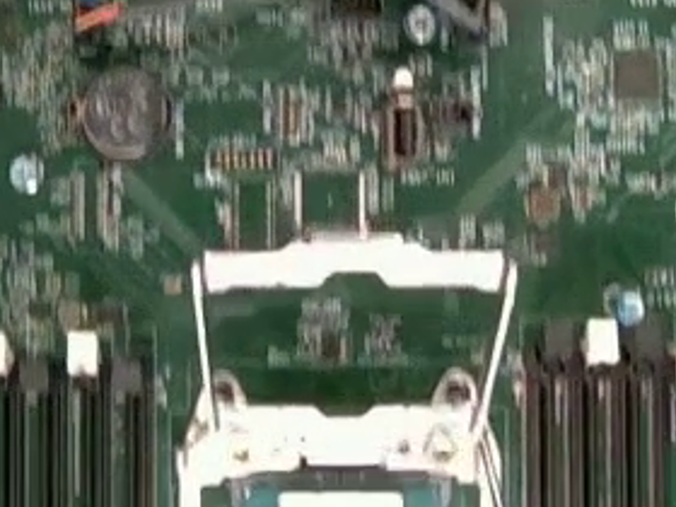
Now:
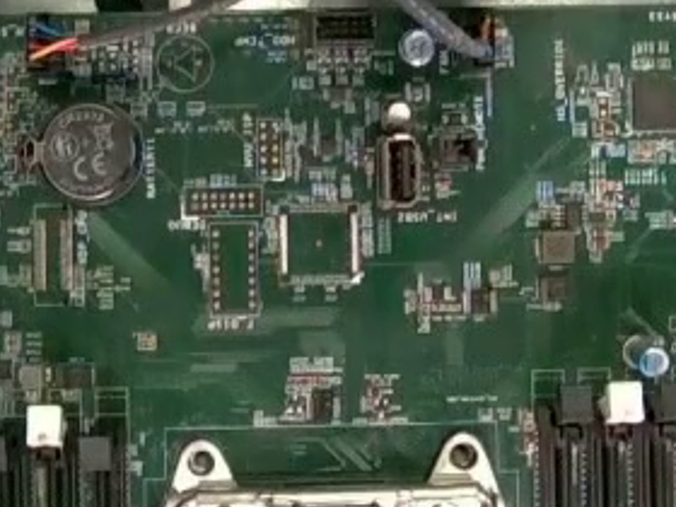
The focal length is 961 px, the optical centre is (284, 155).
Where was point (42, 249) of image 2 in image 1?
[80, 201]
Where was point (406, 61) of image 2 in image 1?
[410, 36]
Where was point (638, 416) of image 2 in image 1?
[615, 357]
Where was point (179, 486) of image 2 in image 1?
[201, 416]
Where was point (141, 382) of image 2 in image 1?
[167, 321]
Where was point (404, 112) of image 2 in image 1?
[407, 82]
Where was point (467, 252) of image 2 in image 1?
[463, 209]
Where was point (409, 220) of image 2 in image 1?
[411, 180]
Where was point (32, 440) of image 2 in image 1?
[71, 367]
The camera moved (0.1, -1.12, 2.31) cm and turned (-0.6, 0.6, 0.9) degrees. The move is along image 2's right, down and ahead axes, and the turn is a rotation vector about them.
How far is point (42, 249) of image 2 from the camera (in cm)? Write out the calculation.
In image 1: (80, 201)
Lens distortion: small
Without the rotation = (80, 201) rotated by (0.6, -0.6, -0.9) degrees = (70, 194)
Disparity in y = 194 - 249 = -55 px
Pixels from centre = 194 - 155 = 39 px
Depth = (focal length * move down - pixels from centre * move ahead) / disparity = (961 * (-1.12) - 39 * 2.31) / (-55) = (-1076.32 - 90.09) / (-55) = -1166.41 / (-55) = 21.2 cm
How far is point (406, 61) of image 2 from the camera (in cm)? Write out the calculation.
In image 1: (410, 36)
Lens distortion: small
Without the rotation = (410, 36) rotated by (0.6, -0.6, -0.9) degrees = (398, 24)
Disparity in y = 24 - 61 = -37 px
Pixels from centre = 24 - 155 = -131 px
Depth = (focal length * move down - pixels from centre * move ahead) / disparity = (961 * (-1.12) - (-131) * 2.31) / (-37) = (-1076.32 - (-302.61)) / (-37) = -773.71 / (-37) = 20.9 cm
